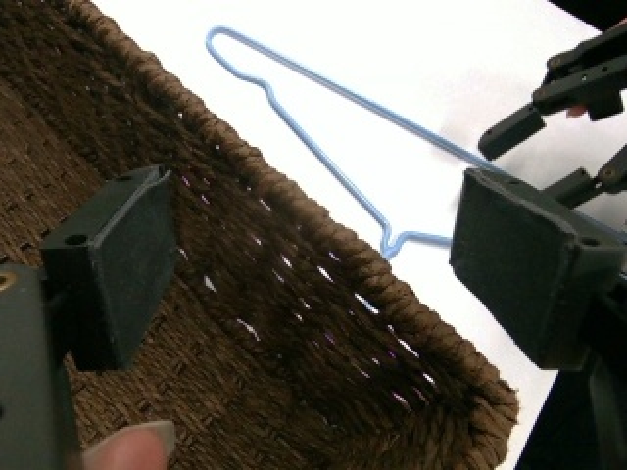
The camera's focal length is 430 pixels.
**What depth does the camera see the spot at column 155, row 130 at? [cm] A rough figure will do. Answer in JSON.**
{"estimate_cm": 15}

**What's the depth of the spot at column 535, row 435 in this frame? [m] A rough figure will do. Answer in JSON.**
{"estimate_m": 0.25}

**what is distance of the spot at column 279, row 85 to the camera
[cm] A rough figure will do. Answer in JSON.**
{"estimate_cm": 32}

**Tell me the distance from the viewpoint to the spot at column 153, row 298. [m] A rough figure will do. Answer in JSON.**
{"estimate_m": 0.10}

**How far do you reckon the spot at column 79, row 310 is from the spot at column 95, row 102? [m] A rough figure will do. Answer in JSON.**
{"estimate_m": 0.14}

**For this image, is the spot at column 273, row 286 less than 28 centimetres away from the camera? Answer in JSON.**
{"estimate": true}

